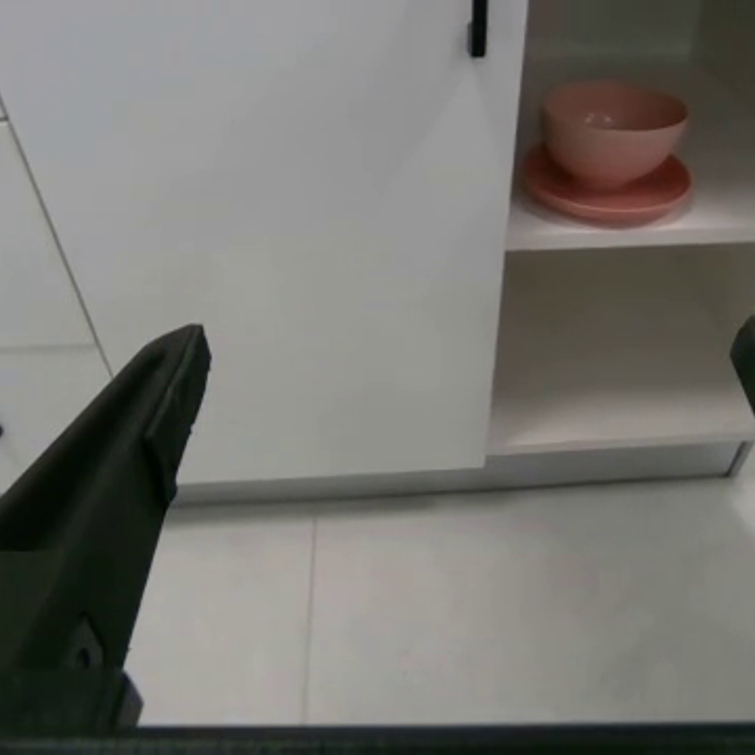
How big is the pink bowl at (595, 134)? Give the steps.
Physical span ≈ 12.7 cm
Endpoints: (544, 134), (680, 134)
Span in the image = 680 - 544 = 136 px
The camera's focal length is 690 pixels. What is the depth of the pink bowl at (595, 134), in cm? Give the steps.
Depth = focal length × physical span / span in the image = 690 × 12.7 / 136 = 64.4 cm
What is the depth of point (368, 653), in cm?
77.0
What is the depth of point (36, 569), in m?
0.076
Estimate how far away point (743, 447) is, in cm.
91.6
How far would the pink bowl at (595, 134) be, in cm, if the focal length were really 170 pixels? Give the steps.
Depth = focal length × physical span / span in the image = 170 × 12.7 / 136 = 15.9 cm
